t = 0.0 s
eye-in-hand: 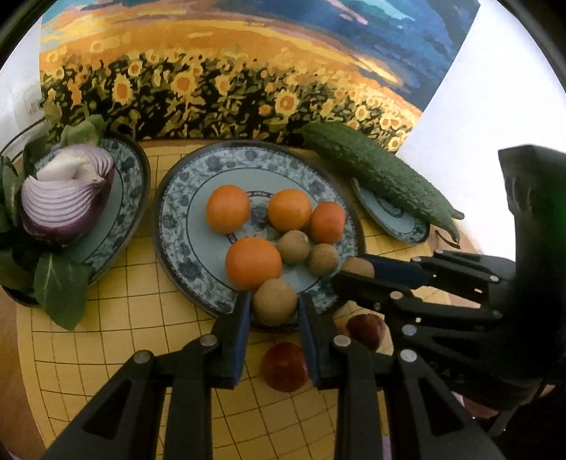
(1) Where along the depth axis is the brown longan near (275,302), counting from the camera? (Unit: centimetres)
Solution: 10.9 centimeters
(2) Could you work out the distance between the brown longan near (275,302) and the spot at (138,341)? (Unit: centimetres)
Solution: 9.3 centimeters
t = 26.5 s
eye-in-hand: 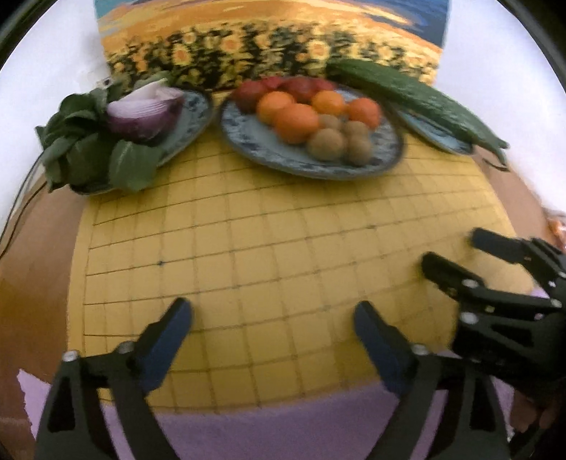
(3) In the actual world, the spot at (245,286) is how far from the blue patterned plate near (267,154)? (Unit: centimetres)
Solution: 9.8 centimeters
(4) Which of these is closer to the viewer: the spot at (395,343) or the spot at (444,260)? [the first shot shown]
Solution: The spot at (395,343)
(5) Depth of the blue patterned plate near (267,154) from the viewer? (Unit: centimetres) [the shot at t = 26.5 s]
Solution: 16.1 centimeters
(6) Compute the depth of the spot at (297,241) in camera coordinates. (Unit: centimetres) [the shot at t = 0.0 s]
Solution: 15.7 centimeters
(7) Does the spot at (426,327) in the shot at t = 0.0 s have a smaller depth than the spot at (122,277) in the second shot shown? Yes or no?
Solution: Yes
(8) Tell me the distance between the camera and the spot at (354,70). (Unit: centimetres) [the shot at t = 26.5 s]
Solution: 20.0 centimeters
